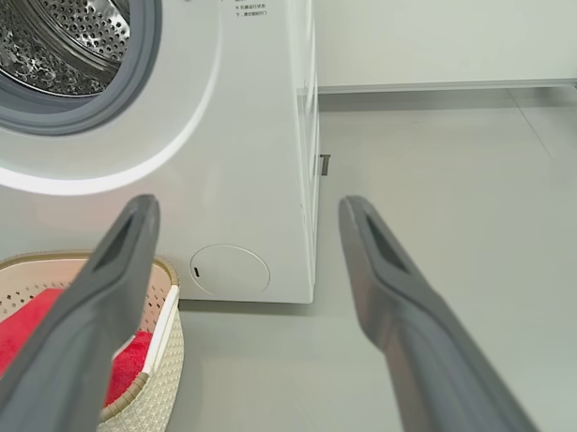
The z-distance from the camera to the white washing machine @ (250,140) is 46 cm.
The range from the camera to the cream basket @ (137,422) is 43 cm.
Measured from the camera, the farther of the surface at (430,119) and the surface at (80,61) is the surface at (430,119).
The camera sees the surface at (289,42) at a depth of 39 cm.
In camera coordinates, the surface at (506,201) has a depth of 81 cm.
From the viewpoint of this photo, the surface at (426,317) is 8 cm away.
